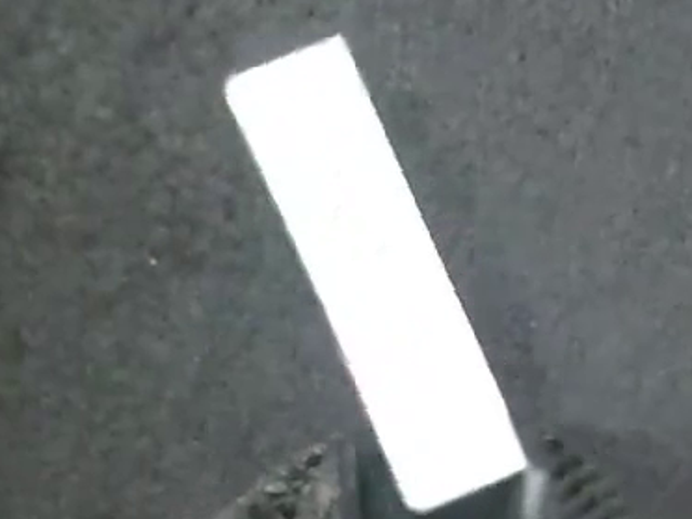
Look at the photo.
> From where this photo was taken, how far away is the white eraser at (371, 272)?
Around 13.6 cm.
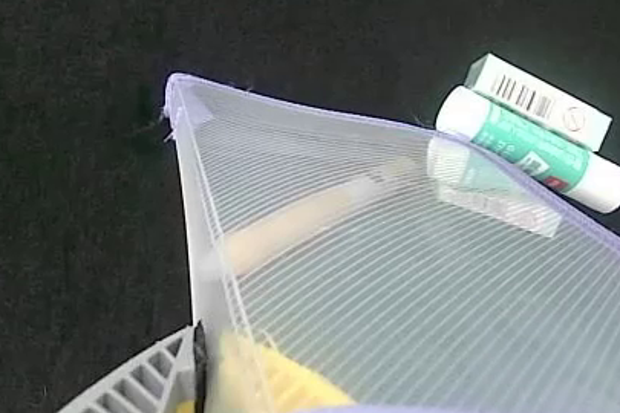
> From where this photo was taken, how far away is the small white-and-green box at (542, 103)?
Around 29.1 cm.
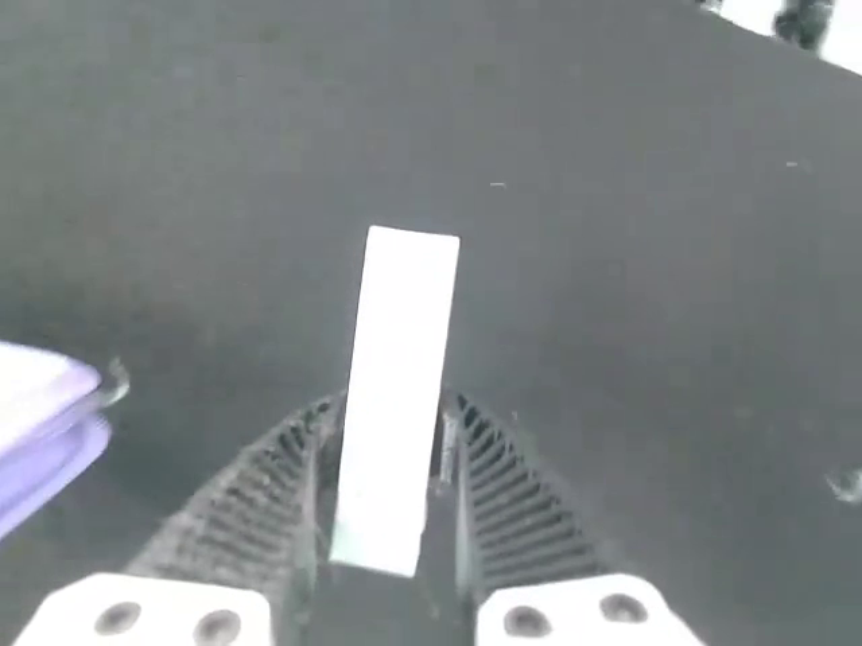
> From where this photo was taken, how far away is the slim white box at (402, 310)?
Around 12.3 cm.
